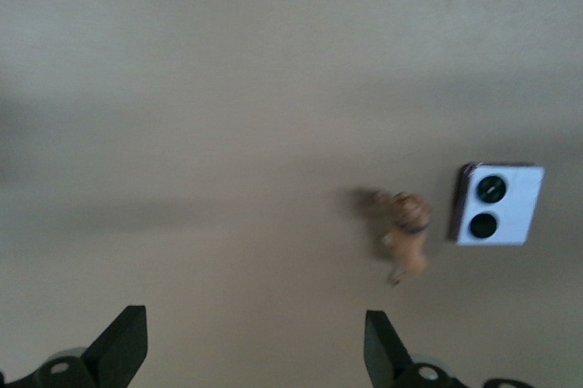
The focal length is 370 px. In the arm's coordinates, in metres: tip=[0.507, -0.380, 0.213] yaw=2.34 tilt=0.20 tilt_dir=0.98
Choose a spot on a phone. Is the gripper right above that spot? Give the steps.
Phone: at (499, 204)
Spot straight below the gripper: (260, 194)
Offset right in the picture ~ 0.237 m
Offset up in the picture ~ -0.011 m
Picture right, in the arm's axes = (cos(yaw), sin(yaw)) = (cos(2.34), sin(2.34)) = (-0.696, 0.718)
Picture up, in the arm's axes = (-sin(yaw), cos(yaw)) = (-0.718, -0.696)
Move = offset right * picture right + offset up * picture up = 0.237 * (-0.696, 0.718) + (-0.011) * (-0.718, -0.696) = (-0.157, 0.178) m
Target = tip + move = (0.507, -0.380) + (-0.157, 0.178) = (0.350, -0.202) m
Distance to move = sqrt((-0.157)**2 + 0.178**2) = 0.237 m
Lined up (within 0.02 m)? 0.237 >= 0.02, so no
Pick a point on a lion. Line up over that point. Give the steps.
Lion: at (406, 230)
Spot straight below the gripper: (260, 194)
Offset right in the picture ~ 0.127 m
Offset up in the picture ~ -0.018 m
Picture right, in the arm's axes = (cos(yaw), sin(yaw)) = (cos(2.34), sin(2.34)) = (-0.696, 0.718)
Picture up, in the arm's axes = (-sin(yaw), cos(yaw)) = (-0.718, -0.696)
Move = offset right * picture right + offset up * picture up = 0.127 * (-0.696, 0.718) + (-0.018) * (-0.718, -0.696) = (-0.075, 0.104) m
Target = tip + move = (0.507, -0.380) + (-0.075, 0.104) = (0.432, -0.276) m
Distance to move = sqrt((-0.075)**2 + 0.104**2) = 0.128 m
Lined up already (within 0.02 m)? 0.128 >= 0.02, so no
